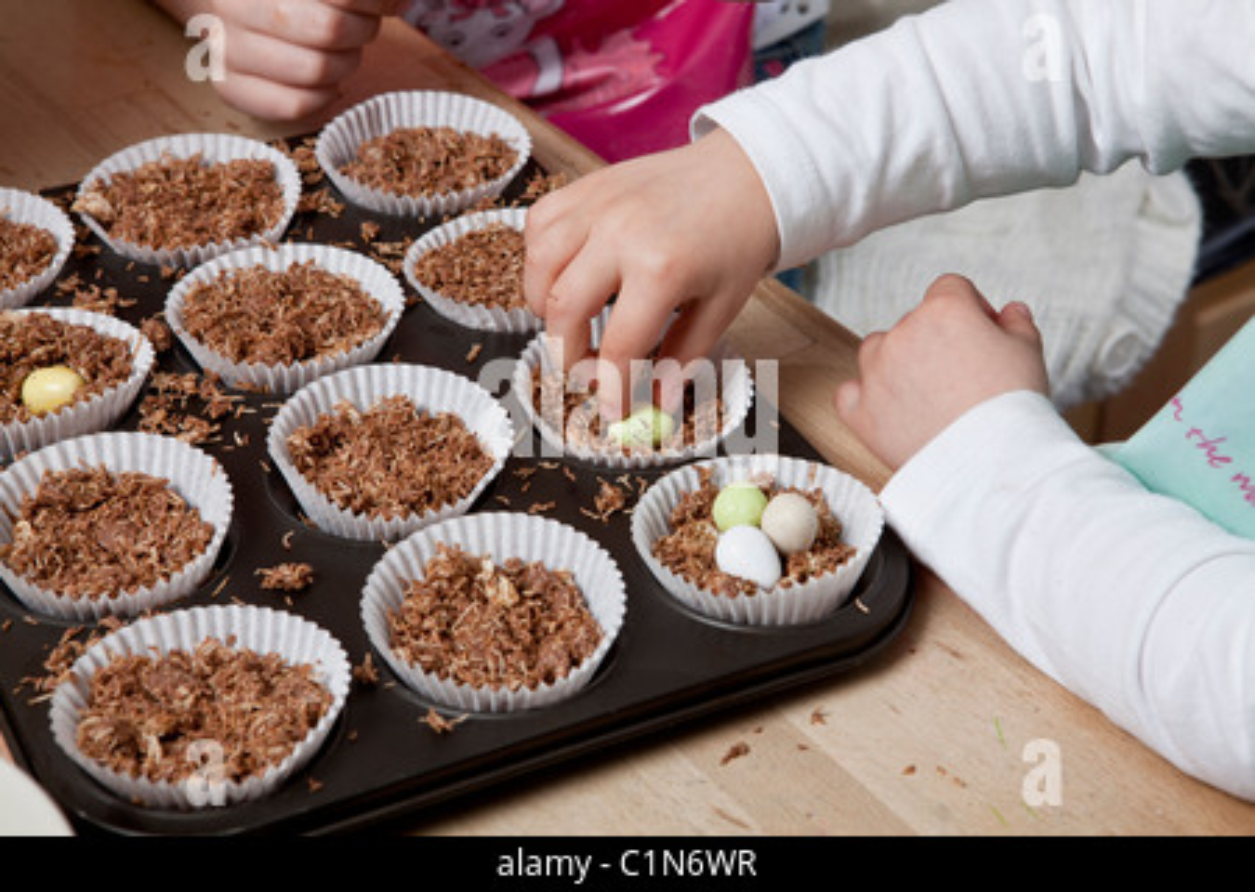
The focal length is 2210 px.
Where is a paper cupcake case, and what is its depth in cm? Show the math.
Position in the image: (191, 636)
Edge pixels: (54, 737), (347, 656)
Size in the image = √((347 - 54)² + (737 - 656)²) = 304 px
Physical size ≈ 6.9 cm
Depth = focal length · physical size / size in the image = 2210 · 6.9 / 304 = 50.2 cm
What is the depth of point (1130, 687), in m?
0.49
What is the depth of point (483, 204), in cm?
65.1
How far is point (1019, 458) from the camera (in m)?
0.52
